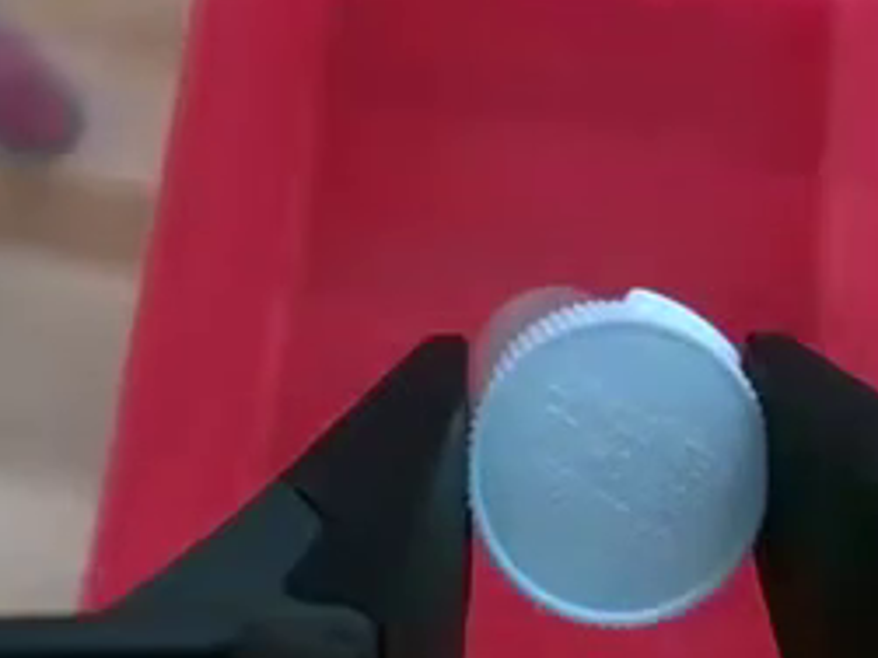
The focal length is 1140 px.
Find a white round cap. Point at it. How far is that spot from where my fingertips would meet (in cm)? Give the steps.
Where the fingertips would meet: pixel (622, 381), depth: about 10.9 cm
White round cap: pixel (620, 456), depth: about 9.0 cm
Ahead = object depth - fingertip depth = 9.0 - 10.9 = -1.9 cm
Right of the fingertips: about -0.2 cm
Down from the fingertips: about 0.3 cm
Total distance = sqrt(ahead^2 + right^2 + down^2) = sqrt((-1.9)^2 + (-0.2)^2 + 0.3^2) = 1.9 cm
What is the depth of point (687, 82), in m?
0.239
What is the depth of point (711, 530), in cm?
8.9
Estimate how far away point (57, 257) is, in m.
0.226
